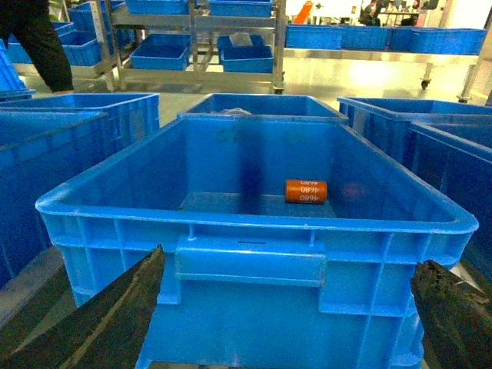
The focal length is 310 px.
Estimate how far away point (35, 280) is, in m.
0.357
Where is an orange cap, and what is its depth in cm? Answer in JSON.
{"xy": [300, 191], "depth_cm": 58.9}
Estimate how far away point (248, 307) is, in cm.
24.0
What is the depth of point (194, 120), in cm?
59.2
